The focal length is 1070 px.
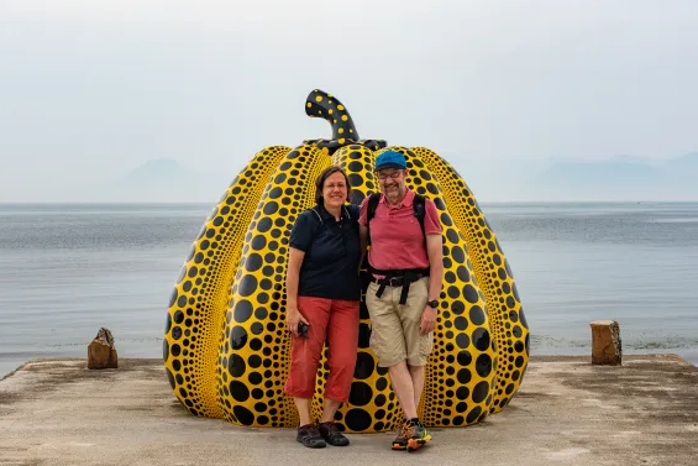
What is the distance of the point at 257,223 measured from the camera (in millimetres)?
7106

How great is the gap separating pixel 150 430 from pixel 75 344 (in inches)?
290

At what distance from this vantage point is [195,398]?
7.32 m

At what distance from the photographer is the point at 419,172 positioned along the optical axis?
729 centimetres

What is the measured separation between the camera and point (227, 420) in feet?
23.5

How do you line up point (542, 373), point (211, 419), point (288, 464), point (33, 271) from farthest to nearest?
point (33, 271), point (542, 373), point (211, 419), point (288, 464)

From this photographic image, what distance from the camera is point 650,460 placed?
6.05 metres

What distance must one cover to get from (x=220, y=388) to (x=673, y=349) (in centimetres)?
803

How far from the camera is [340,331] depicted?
6419 mm

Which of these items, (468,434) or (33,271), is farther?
(33,271)

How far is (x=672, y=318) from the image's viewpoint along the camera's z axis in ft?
54.1

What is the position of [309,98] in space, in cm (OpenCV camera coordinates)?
(-31, -104, 827)

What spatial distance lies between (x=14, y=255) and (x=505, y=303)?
118ft

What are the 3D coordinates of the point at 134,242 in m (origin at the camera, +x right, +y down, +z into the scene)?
(-10.70, 0.49, 53.32)

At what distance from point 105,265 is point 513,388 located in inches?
1046

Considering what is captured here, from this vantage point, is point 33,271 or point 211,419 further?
point 33,271

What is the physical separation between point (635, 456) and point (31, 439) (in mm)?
3694

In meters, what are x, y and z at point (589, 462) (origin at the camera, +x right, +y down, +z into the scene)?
(1.36, 1.30, 6.00)

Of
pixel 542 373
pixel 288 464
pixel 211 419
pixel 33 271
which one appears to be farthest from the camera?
pixel 33 271

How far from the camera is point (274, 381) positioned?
268 inches

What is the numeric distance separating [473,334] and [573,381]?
222 cm

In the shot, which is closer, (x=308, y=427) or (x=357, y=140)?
(x=308, y=427)

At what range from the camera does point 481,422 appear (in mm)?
7056
